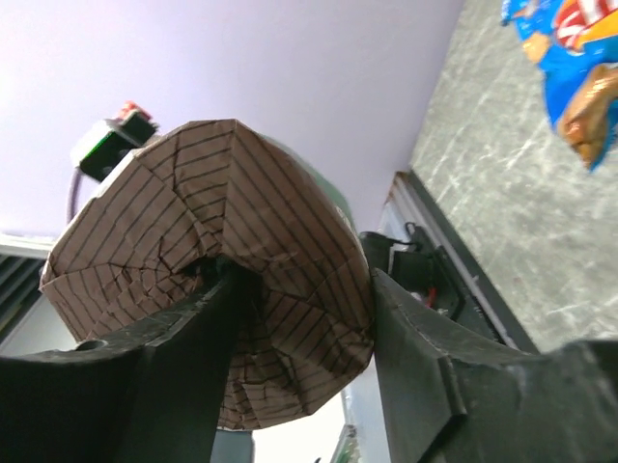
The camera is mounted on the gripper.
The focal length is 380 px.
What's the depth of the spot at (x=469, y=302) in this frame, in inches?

roughly 19.3 inches

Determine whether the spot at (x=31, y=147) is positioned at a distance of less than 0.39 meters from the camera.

no

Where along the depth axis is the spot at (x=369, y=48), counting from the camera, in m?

roughly 0.682 meters

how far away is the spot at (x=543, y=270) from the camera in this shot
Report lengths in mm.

roughly 373 millimeters

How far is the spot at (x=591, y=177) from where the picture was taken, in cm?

roughly 33.3 centimeters

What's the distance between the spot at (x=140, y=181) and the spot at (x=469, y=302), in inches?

roughly 18.3 inches

